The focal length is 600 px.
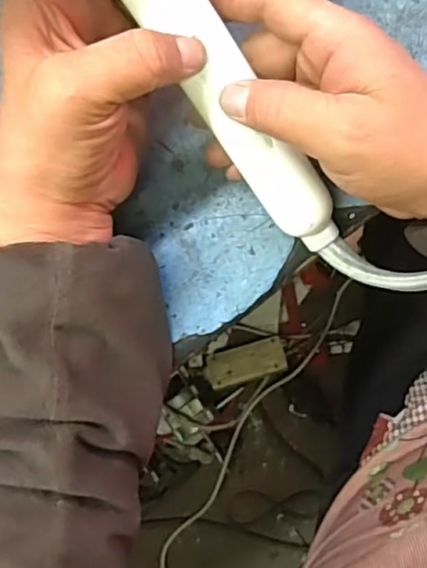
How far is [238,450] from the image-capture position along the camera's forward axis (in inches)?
45.77

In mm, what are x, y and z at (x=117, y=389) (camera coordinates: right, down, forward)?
(-44, 48, 305)

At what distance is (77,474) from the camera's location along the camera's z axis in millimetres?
300

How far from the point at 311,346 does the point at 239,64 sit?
33.91 inches

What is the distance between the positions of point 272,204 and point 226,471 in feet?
3.072

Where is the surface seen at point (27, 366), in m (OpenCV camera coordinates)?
(-0.079, 0.034, 0.282)

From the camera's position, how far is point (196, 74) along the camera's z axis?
27.5 centimetres

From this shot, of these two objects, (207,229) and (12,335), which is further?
(207,229)

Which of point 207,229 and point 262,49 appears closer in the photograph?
point 262,49

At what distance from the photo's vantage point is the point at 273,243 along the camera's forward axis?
34.1cm

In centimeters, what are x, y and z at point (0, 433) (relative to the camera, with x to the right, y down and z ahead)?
(-9.0, 6.2, 28.6)

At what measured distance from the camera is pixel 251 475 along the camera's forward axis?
1.162 metres

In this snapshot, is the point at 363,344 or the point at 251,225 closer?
the point at 251,225

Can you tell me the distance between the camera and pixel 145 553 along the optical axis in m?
1.159

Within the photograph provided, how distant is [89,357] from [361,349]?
1.228 feet

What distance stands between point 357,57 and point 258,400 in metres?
0.942

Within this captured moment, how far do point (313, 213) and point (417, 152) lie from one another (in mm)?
71

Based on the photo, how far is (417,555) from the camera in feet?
0.976

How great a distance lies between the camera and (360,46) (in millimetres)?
251

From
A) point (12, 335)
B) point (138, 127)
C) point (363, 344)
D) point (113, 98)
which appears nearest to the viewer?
point (113, 98)

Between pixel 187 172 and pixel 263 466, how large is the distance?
2.977 ft

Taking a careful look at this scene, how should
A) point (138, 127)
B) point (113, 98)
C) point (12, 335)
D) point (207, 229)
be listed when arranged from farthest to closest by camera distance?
point (207, 229), point (138, 127), point (12, 335), point (113, 98)

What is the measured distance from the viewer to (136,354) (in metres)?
0.312
